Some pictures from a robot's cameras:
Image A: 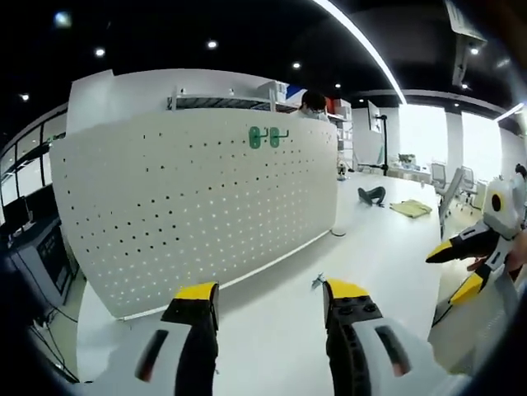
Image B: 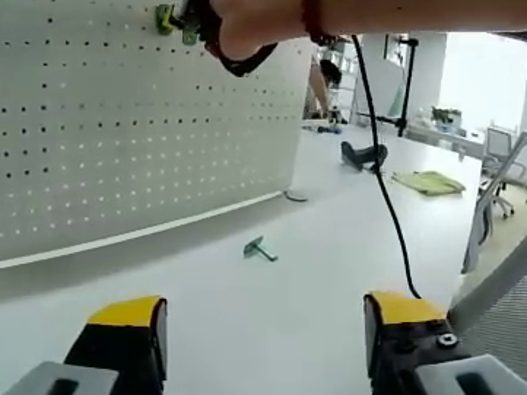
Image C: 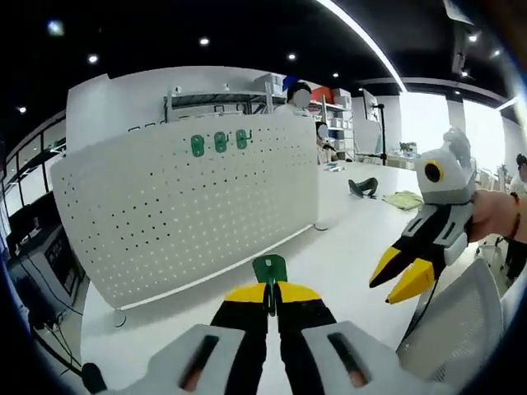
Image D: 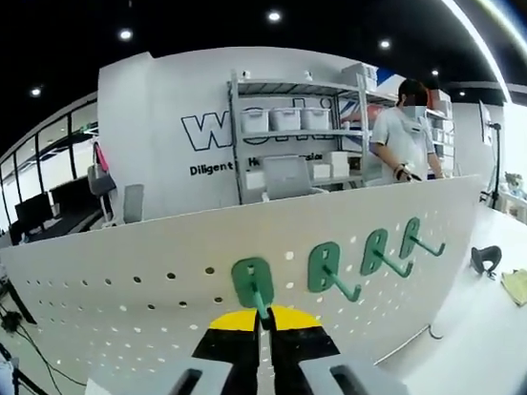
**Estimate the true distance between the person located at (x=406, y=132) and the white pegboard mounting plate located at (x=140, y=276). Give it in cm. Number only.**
162.3

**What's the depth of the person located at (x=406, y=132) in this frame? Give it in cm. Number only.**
115.1

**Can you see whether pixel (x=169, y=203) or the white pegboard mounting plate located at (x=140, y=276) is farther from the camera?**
pixel (x=169, y=203)

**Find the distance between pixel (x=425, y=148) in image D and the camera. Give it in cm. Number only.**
114.5

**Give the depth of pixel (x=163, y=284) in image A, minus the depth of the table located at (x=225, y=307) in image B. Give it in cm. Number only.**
-8.3

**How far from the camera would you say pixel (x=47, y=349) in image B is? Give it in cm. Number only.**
22.3

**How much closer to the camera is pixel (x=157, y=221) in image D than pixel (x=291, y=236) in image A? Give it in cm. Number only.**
36.1

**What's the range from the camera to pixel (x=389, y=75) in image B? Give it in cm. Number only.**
198.9

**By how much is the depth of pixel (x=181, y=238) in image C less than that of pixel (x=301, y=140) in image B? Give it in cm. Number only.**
100.5

